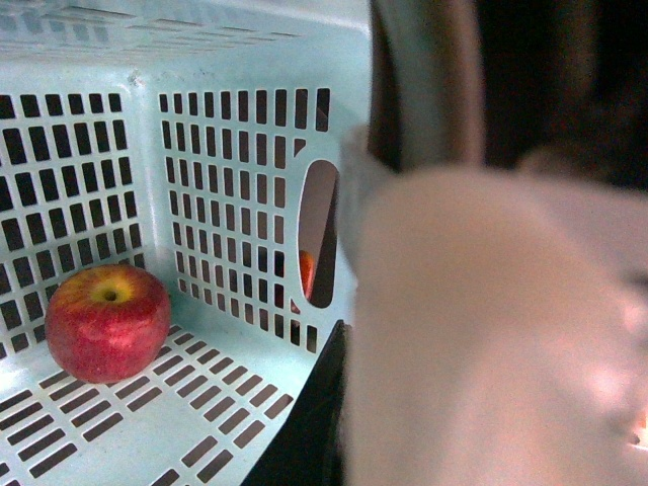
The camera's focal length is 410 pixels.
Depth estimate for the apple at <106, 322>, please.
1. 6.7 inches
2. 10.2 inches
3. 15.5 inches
2.
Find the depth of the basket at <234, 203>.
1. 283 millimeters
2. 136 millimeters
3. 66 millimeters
1.
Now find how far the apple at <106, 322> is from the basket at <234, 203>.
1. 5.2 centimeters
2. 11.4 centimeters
2.
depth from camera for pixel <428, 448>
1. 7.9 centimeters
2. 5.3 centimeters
1.
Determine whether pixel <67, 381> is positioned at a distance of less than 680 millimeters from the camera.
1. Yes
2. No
1.
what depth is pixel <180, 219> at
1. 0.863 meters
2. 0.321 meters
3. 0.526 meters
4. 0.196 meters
2.
